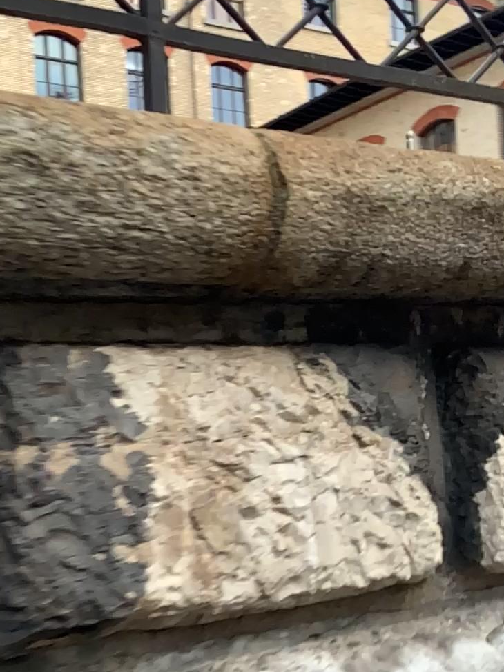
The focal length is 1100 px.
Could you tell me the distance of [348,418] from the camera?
1.44m

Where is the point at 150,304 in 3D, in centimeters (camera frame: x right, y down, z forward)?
(-13, -4, 136)

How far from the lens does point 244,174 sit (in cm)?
124

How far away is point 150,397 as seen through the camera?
4.18 feet

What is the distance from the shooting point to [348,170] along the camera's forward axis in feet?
4.27

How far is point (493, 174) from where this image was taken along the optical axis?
1.44m

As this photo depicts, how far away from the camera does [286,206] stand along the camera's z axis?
1264 mm

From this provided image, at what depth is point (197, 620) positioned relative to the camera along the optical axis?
52.0 inches

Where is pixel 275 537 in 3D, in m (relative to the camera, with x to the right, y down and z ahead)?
(0.03, 0.25, 1.33)

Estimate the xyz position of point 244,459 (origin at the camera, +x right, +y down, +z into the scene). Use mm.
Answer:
(-9, 151, 1328)

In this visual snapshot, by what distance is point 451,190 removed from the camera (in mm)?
1394

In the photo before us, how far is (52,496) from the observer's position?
119 cm
